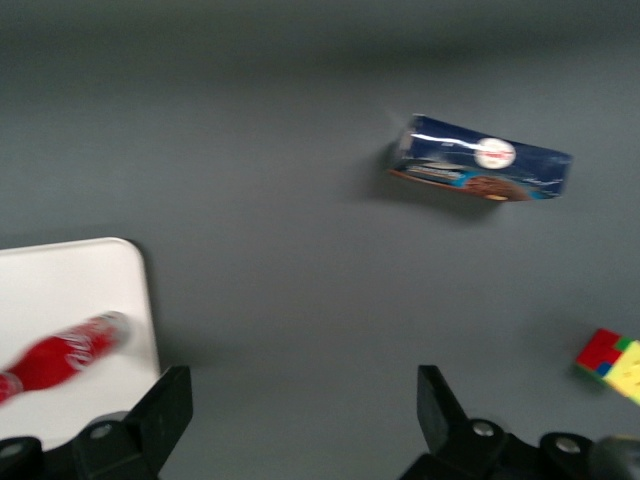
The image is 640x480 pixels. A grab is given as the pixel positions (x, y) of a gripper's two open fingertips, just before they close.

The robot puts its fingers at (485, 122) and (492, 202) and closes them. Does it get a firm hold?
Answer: Yes

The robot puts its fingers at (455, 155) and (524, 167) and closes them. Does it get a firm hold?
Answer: No

